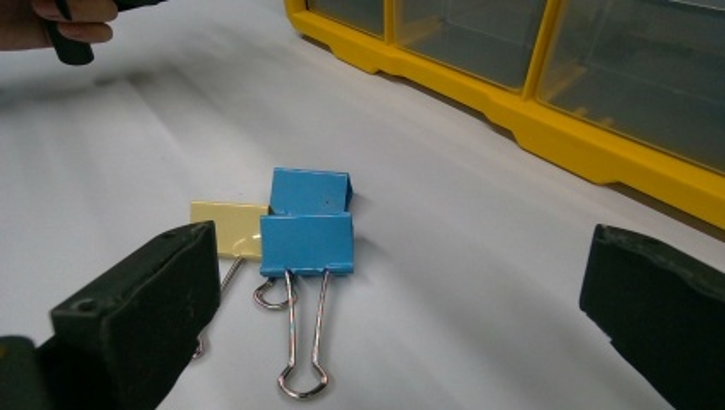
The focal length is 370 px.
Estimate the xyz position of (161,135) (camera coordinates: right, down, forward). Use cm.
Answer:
(-14.7, -5.1, 27.2)

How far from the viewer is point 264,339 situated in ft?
0.513

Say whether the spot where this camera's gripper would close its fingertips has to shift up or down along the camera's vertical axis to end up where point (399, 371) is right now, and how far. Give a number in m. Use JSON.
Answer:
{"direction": "down", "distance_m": 0.058}

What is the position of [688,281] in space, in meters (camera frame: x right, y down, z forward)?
(0.058, 0.014, 0.066)

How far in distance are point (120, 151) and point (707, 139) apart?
1.119ft

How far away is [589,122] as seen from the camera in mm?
201

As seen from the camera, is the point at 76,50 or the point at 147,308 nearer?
the point at 147,308

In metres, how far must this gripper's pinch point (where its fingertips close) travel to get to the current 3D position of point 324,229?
0.061

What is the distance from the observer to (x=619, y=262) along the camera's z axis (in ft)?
0.257

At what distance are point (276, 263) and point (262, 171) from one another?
0.280 ft

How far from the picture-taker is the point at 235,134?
0.265m

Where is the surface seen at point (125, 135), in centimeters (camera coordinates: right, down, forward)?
(-17.7, -5.2, 27.6)

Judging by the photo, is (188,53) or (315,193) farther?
(188,53)

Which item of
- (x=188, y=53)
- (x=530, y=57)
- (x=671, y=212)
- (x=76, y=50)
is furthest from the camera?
(x=188, y=53)

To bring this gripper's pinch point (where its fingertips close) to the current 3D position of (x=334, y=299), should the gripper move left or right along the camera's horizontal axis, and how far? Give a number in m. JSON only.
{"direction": "left", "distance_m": 0.021}

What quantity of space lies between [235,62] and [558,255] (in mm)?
318

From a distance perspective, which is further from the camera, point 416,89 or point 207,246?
point 416,89

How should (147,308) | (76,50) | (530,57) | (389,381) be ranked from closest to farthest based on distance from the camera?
(147,308), (389,381), (530,57), (76,50)

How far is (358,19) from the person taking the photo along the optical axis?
0.306 meters

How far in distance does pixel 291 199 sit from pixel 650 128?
0.599ft

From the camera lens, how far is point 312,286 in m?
0.172

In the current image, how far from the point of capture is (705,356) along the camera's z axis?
2.49 inches

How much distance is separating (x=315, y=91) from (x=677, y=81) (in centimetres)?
22.6

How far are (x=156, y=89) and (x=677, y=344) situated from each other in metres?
0.373

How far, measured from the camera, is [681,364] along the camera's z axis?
68 mm

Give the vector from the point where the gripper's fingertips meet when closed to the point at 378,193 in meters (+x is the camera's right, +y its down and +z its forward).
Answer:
(0.001, -0.013, 0.099)

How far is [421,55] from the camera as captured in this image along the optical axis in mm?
269
